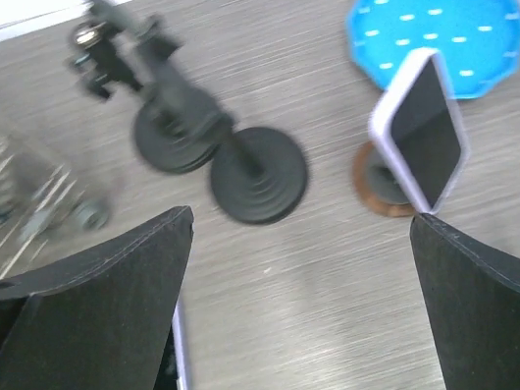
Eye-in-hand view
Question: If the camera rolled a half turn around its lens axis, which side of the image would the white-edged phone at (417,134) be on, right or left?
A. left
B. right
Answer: A

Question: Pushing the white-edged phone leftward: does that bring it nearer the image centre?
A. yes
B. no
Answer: A

